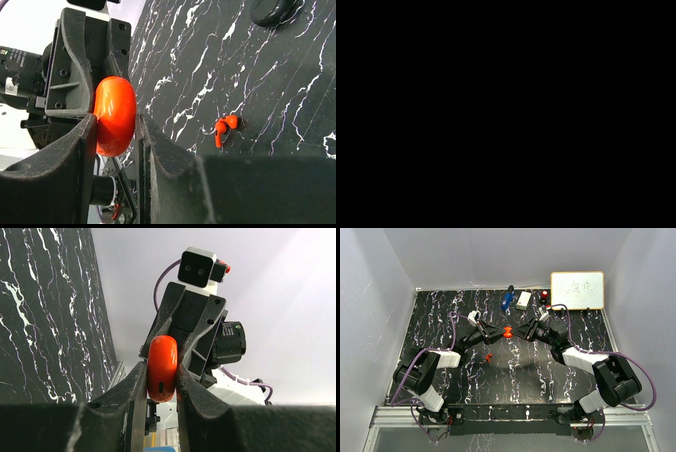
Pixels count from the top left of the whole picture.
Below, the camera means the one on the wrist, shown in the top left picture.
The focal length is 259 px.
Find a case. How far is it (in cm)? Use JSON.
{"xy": [115, 114], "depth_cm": 14.3}
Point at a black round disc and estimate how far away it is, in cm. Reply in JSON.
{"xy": [271, 4], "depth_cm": 29.0}
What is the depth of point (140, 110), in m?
0.57
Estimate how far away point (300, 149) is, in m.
0.24
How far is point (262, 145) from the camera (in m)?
0.28
